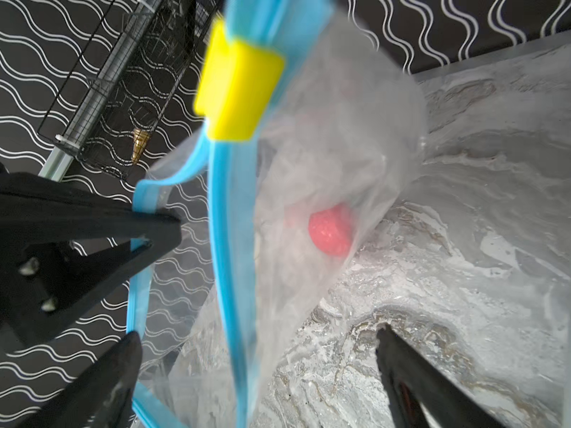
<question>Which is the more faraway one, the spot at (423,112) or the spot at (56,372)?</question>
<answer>spot at (56,372)</answer>
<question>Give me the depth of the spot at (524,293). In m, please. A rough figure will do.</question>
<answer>0.23</answer>
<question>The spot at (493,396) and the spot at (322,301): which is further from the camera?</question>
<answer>spot at (322,301)</answer>
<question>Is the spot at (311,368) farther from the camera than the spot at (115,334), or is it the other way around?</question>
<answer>spot at (115,334)</answer>
